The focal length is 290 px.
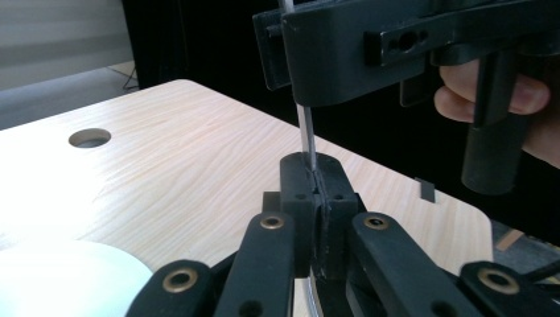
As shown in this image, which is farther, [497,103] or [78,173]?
[78,173]

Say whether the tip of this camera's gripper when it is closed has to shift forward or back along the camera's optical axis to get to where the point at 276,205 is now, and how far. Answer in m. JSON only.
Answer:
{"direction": "back", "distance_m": 0.027}

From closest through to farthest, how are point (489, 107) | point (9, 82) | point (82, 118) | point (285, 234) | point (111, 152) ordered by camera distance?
point (285, 234), point (489, 107), point (111, 152), point (82, 118), point (9, 82)

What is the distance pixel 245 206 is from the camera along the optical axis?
34.1 cm

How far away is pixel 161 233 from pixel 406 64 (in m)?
0.281

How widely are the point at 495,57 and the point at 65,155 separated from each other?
16.98 inches

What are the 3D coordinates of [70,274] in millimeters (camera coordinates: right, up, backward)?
(-170, -94, -231)

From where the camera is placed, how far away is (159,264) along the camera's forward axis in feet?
0.861

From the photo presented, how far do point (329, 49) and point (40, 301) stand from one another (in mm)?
272

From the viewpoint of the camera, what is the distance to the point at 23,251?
238 millimetres

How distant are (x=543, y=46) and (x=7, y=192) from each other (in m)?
0.423

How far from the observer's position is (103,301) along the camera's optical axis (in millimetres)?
219

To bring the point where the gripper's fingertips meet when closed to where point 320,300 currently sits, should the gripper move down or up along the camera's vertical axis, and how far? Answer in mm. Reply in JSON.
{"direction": "down", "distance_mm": 35}

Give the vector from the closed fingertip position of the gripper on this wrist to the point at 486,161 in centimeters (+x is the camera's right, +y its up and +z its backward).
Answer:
(9.2, 0.6, -2.7)

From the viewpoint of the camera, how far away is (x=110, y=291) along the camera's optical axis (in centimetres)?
22.6

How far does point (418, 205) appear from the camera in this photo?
0.402 m

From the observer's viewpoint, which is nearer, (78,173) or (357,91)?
(357,91)

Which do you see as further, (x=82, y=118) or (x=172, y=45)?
(x=172, y=45)

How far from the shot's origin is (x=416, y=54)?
0.077 metres

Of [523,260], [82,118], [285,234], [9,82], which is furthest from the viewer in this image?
[523,260]

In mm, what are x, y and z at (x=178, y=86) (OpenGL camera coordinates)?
(-203, 145, -572)

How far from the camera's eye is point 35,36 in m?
1.192

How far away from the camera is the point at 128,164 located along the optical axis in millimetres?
364

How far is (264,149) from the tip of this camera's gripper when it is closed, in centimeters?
33.3

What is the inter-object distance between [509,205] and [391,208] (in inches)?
36.74

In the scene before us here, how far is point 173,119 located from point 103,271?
0.930 feet

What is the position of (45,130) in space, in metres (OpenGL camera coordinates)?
(-0.321, 0.039, -0.389)
